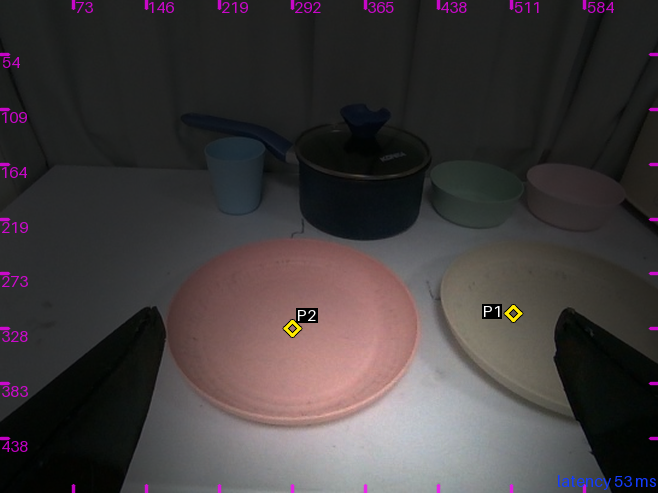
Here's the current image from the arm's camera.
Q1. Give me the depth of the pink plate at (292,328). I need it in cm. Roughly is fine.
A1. roughly 45 cm

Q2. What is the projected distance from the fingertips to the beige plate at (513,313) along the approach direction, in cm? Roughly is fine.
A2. roughly 28 cm

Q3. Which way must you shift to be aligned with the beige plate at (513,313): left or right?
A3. right

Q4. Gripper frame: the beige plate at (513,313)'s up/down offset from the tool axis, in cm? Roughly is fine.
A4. 25 cm down

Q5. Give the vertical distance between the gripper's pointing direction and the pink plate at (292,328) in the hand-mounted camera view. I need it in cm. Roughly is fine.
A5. 25 cm down

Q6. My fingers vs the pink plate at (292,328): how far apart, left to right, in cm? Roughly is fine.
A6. 2 cm left

